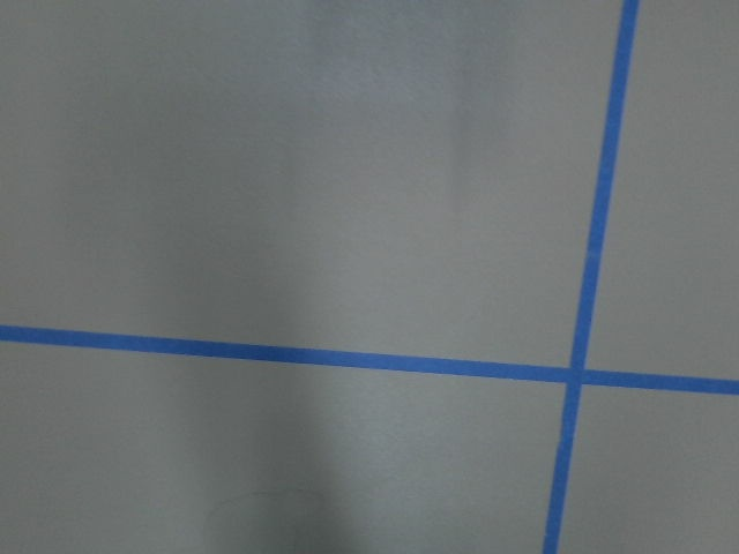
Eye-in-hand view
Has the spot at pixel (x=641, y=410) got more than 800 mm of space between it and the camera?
No.
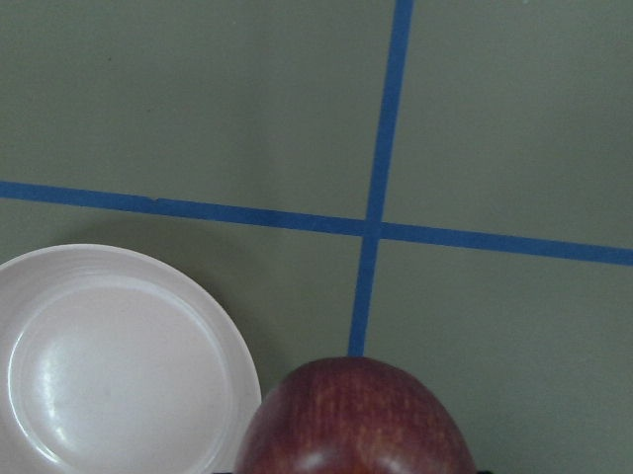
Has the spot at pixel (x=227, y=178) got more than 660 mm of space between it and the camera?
No.
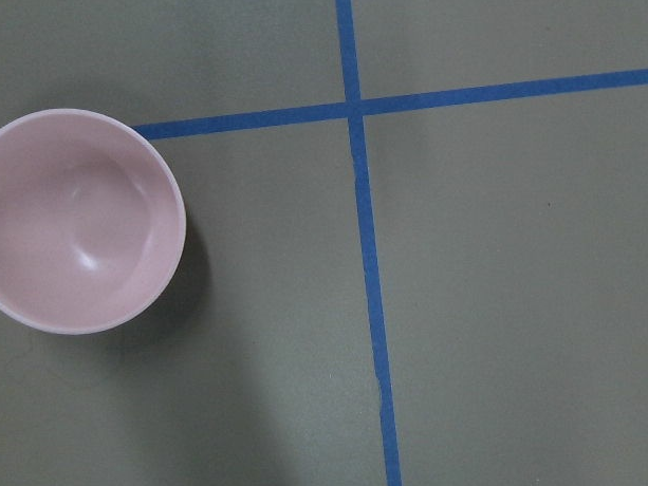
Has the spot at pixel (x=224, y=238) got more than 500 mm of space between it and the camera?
No.
